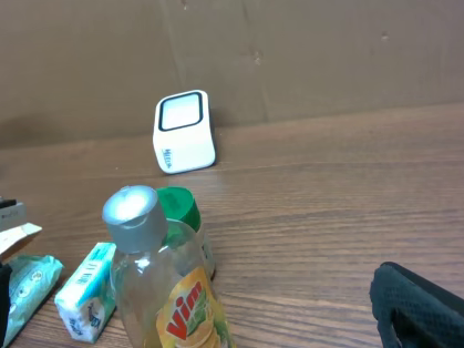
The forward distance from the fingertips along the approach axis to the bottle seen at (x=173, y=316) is 6.9 centimeters.
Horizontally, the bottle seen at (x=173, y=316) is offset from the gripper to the left.
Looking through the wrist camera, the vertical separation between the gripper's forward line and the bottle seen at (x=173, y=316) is 9.6 centimeters down.
